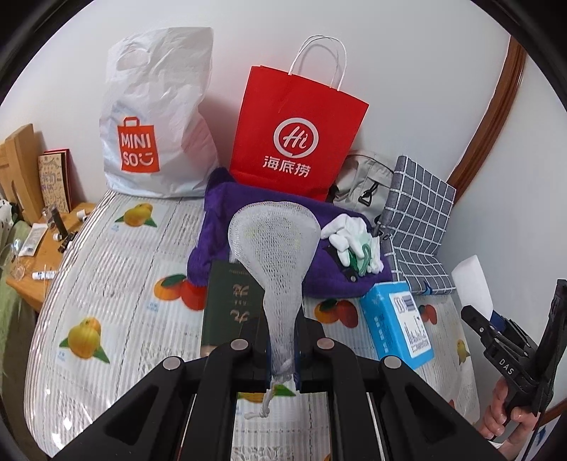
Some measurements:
Estimate depth: the spot at pixel column 233, row 178. Answer in a sentence. Answer: That's 437 mm.
How much distance separates the camera from the red paper bag near column 296, row 142? Answer in a sentence. Answer: Its depth is about 383 mm.
depth check: the spot at pixel column 250, row 158 vs the white plastic bag near column 156, row 117, which is farther
Answer in a sentence. Answer: The spot at pixel column 250, row 158 is more distant.
